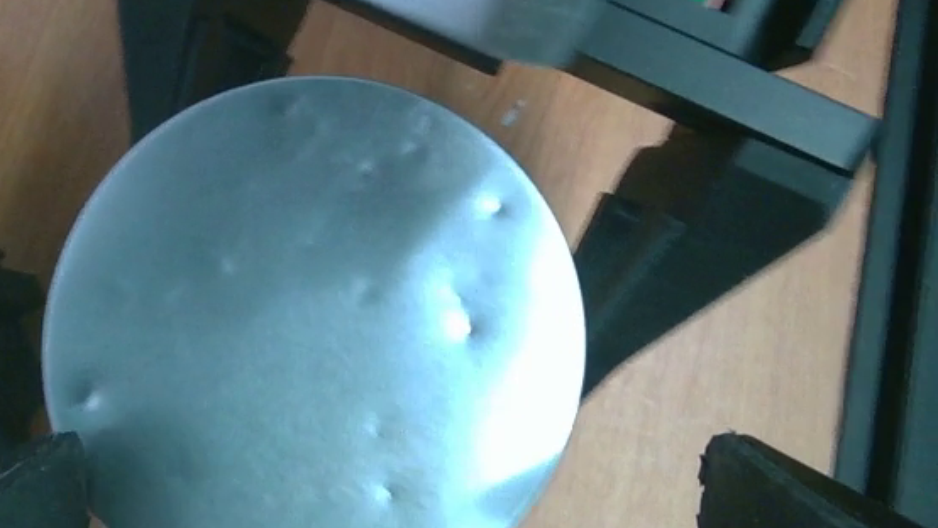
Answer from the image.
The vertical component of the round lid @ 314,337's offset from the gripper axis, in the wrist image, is 0.015 m up.
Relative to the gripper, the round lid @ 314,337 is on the left.
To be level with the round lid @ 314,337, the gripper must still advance 0.013 m.
